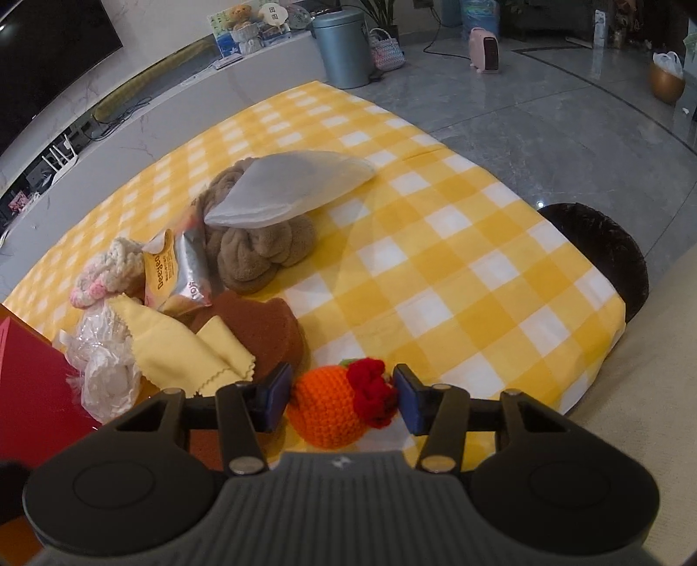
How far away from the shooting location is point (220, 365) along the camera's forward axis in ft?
0.549

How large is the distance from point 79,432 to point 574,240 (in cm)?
68.3

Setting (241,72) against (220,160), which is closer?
(220,160)

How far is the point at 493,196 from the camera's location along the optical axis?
25.1 centimetres

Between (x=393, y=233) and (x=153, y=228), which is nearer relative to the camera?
(x=393, y=233)

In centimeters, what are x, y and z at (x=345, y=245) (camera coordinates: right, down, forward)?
(0.1, -3.7, 25.2)

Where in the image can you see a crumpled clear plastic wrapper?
(105, 357)

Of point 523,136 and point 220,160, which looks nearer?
point 220,160

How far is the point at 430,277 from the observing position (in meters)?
0.221

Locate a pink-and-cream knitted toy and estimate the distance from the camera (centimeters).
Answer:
(111, 270), 22.0 centimeters

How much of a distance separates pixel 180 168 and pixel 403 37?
2068mm

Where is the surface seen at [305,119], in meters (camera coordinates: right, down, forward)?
(-0.052, -0.235, 0.394)

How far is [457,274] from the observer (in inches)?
8.60

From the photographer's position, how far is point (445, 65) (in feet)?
4.603

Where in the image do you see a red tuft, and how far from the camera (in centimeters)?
(372, 394), 12.1 centimeters

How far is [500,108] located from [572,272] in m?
1.224

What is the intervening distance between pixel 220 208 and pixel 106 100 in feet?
5.988

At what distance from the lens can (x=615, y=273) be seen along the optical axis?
403 millimetres

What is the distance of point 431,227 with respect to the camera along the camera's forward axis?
0.801 ft

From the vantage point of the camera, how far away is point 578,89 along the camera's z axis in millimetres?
1107
